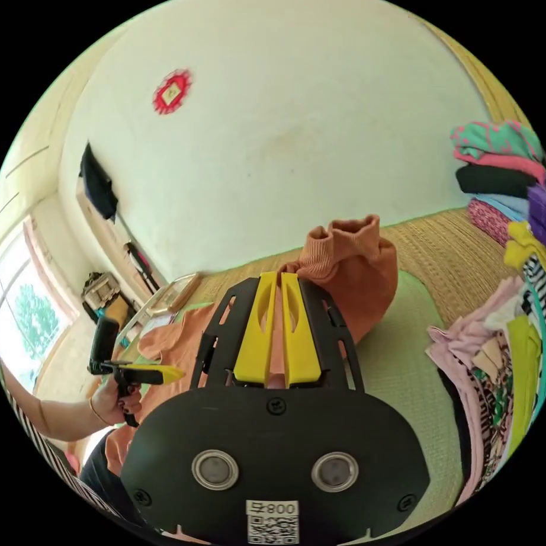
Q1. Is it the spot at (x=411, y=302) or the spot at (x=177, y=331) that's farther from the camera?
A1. the spot at (x=177, y=331)

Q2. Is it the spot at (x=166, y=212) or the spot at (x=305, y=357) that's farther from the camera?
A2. the spot at (x=166, y=212)

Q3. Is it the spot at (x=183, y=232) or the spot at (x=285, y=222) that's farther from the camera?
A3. the spot at (x=183, y=232)

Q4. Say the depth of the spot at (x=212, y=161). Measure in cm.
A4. 71.8 cm

